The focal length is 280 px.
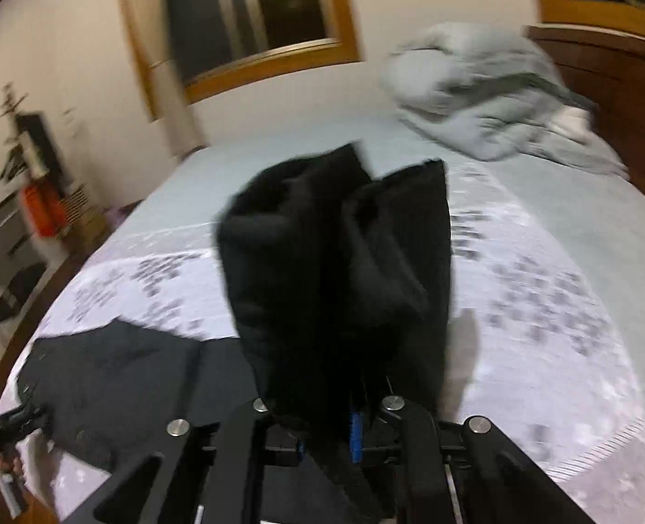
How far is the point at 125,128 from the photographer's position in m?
1.79

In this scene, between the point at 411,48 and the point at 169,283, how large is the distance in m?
1.25

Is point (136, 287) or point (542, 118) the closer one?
point (136, 287)

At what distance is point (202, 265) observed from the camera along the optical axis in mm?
544

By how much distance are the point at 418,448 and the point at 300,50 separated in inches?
84.17

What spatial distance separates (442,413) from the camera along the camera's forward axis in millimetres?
229

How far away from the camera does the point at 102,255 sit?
0.72 metres

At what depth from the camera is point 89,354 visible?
33.4cm

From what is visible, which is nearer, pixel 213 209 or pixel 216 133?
pixel 213 209

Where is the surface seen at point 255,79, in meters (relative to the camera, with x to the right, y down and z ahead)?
(-0.476, -1.304, 1.672)

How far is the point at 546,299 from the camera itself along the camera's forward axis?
290mm

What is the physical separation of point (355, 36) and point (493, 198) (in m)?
1.71

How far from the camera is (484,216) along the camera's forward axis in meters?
0.47

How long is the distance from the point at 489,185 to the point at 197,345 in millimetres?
644

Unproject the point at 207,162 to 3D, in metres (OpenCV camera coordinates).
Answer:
(-0.566, -0.495, 1.251)

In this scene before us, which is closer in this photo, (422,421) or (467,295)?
(422,421)

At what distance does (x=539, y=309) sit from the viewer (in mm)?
284

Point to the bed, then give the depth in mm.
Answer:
(557, 285), 299 mm
